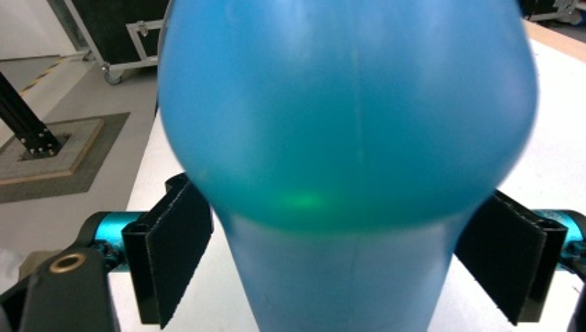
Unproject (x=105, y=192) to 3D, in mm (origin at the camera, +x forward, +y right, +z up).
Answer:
(1219, -760, -109)

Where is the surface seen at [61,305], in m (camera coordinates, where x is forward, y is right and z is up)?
(0.048, -0.037, -0.022)

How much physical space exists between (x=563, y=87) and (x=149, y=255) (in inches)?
16.63

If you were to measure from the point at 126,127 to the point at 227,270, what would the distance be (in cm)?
162.5

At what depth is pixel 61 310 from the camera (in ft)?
0.154

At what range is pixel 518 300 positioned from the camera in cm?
6.6

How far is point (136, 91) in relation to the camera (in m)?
1.859

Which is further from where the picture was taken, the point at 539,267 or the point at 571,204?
the point at 571,204

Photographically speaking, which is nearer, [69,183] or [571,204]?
[571,204]

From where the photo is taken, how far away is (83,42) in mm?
2457

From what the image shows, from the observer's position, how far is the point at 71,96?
6.235ft

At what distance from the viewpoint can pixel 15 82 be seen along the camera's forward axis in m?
2.150

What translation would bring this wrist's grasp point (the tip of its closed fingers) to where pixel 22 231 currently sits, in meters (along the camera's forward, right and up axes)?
(0.984, -1.000, -0.232)

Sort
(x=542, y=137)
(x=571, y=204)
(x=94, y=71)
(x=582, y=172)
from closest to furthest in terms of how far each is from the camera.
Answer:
(x=571, y=204) → (x=582, y=172) → (x=542, y=137) → (x=94, y=71)

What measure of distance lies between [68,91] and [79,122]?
520mm

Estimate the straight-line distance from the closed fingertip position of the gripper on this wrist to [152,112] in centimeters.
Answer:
176.7

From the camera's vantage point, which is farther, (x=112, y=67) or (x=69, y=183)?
(x=112, y=67)

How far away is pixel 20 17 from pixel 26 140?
1612 mm

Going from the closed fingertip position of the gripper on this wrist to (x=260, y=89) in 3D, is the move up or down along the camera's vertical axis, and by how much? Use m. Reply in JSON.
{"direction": "up", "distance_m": 0.020}

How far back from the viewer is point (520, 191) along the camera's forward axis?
22.1 cm

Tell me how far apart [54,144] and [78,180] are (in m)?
0.309

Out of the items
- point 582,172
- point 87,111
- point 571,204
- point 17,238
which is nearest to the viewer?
point 571,204

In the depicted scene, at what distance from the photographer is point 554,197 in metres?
0.215

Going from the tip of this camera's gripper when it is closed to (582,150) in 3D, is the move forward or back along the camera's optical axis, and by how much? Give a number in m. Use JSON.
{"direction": "forward", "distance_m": 0.135}

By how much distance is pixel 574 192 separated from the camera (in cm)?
21.6

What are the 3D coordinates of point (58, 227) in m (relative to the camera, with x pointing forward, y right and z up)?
(1.100, -0.862, -0.226)

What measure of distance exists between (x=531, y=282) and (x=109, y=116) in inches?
76.84
